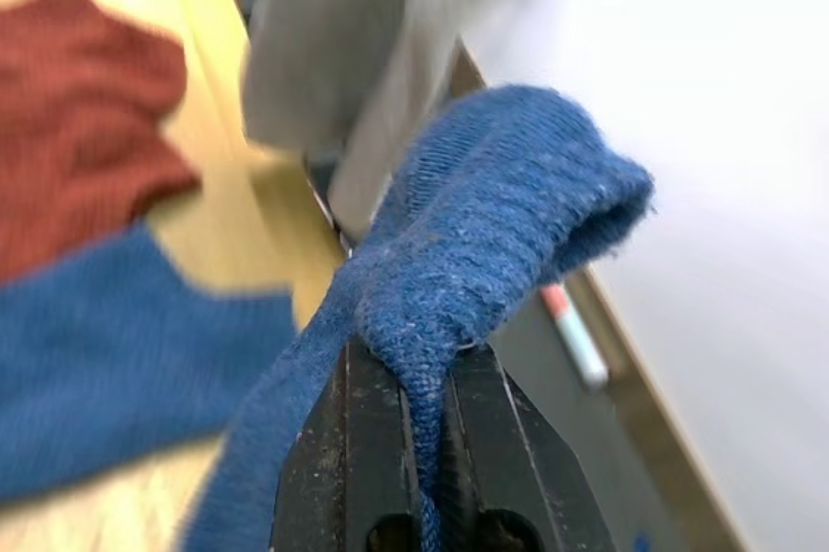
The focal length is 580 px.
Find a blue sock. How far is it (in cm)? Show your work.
Pixel: (44, 380)
Edges: (38, 272), (105, 467)
Size in pixels = √((105 − 38)² + (467 − 272)²) = 206 px
Actual size ≈ 7.8 cm
Depth = focal length × actual size / size in pixels = 580 × 7.8 / 206 = 22.0 cm
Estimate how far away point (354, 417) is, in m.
0.067
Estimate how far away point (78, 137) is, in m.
0.256
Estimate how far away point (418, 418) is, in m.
0.070
